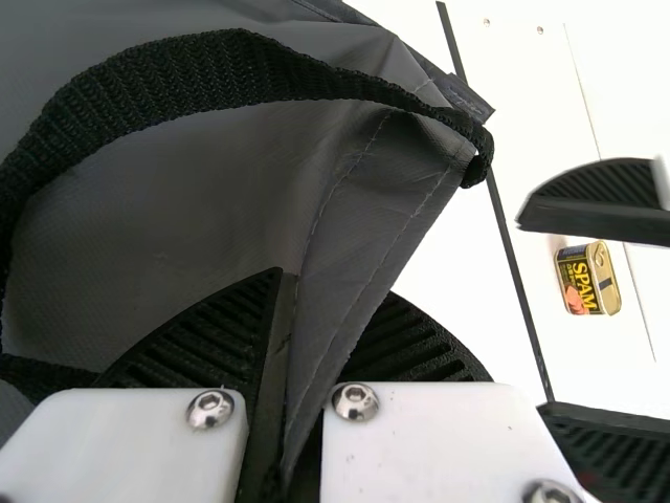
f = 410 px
> Determine whether point (536, 170) is located at a distance greater than 50 inches from the camera. Answer yes or no.
No.
> When you look at this photo, can you tell me which of the two, point (481, 324) or point (486, 63), is positioned farther away from the camera that took it?
Point (486, 63).
> closest to cam between point (530, 343) and point (424, 248)?
Point (424, 248).
> Roughly how far is point (481, 324) from point (486, 63) in the actual scene?
~13.5 inches.
> What's the camera's distance to point (552, 391)?
~20.1 inches.
